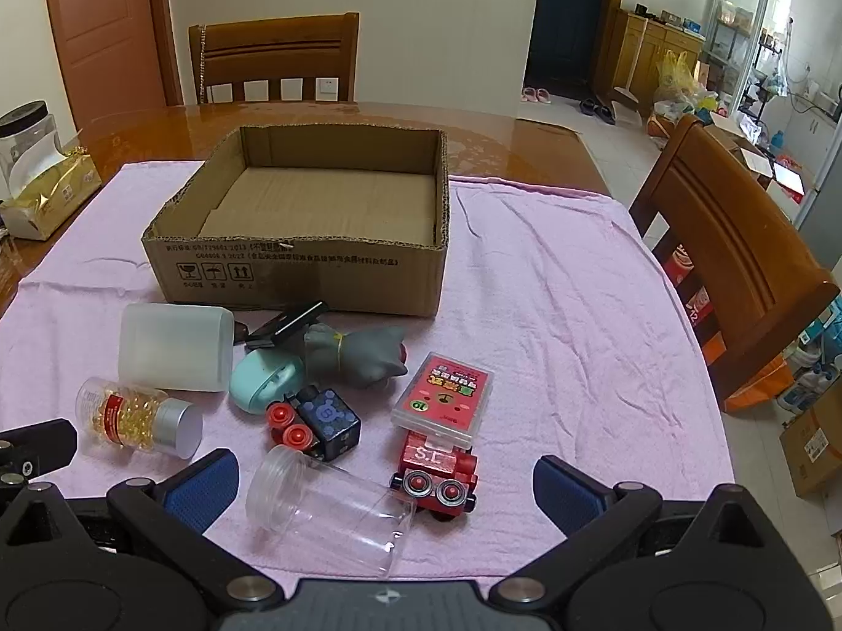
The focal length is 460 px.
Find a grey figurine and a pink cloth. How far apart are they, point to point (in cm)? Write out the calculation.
Grey figurine: at (366, 357), depth: about 30.7 cm
Pink cloth: at (558, 298), depth: about 40.1 cm
Offset in the image plane: about 17.8 cm
Depth offset = 40.1 - 30.7 = 9.4 cm
Total distance = sqrt(offset in the image plane^2 + depth offset^2) = sqrt(17.8^2 + 9.4^2) = 20.1 cm
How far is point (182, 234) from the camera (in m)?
0.393
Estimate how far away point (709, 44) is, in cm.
249.2
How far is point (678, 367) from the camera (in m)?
0.357
